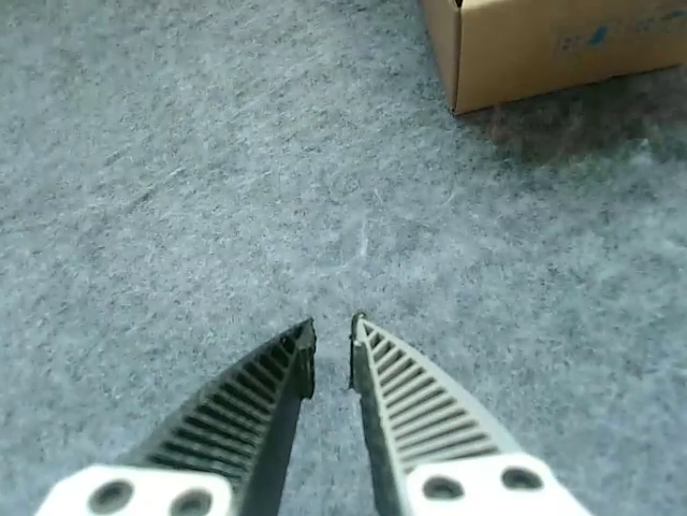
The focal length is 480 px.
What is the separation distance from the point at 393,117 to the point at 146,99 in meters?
0.113

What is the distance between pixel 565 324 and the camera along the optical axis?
15.4 centimetres

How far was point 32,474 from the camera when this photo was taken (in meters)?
0.170

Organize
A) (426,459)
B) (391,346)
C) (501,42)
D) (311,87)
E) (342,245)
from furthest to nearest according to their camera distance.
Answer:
(311,87) → (342,245) → (501,42) → (391,346) → (426,459)

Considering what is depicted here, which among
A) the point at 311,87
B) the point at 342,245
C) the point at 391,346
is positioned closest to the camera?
the point at 391,346

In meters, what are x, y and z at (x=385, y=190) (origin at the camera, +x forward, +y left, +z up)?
(0.182, -0.016, 0.025)

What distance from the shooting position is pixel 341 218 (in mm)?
181

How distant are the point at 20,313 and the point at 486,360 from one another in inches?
7.04

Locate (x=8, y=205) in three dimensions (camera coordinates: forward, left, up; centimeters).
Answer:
(21.3, 14.7, 2.3)

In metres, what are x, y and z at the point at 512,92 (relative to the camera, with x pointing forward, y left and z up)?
(0.179, -0.063, 0.061)

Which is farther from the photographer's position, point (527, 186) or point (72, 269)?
point (72, 269)

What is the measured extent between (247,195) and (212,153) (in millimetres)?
27

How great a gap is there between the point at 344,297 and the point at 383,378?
66 millimetres

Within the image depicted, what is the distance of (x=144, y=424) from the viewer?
0.553ft

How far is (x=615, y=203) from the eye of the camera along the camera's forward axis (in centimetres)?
16.4

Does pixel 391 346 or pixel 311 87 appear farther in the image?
pixel 311 87

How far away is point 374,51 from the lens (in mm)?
205

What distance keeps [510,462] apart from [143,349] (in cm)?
14.1

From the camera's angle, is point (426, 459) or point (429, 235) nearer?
point (426, 459)

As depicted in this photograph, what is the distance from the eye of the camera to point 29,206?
0.211m

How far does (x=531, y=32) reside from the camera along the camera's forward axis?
0.151m

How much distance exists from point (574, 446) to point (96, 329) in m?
0.169

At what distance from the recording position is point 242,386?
102 mm
